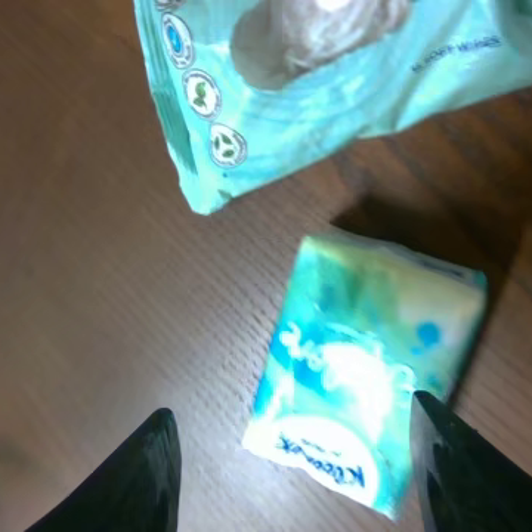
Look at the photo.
[request] After rotating the frame by 180°, which direction from the packet at <287, 79>, right or left, would you look to find the wipes pack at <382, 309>?
[reply] Left
[request] Sweeping your gaze up the frame from its lower edge, which would you notice first, the packet at <287, 79> or the wipes pack?
[reply] The wipes pack
[request] If the wipes pack tows the packet at <287, 79> behind it, which way is the pair heading in the image, left or right?
[reply] Right
[request] If the photo were rotated 90 degrees clockwise, which would be further right: the wipes pack or the packet at <287, 79>?
[reply] The packet
